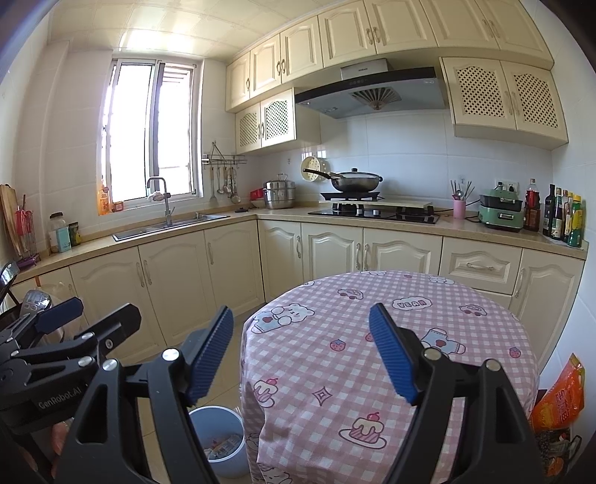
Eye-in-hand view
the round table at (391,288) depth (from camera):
0.5 m
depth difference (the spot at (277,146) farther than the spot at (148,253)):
0.8 m
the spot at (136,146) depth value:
1.4 m
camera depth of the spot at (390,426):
0.2 m
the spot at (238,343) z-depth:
1.4 m
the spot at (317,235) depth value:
1.3 m
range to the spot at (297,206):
2.0 m
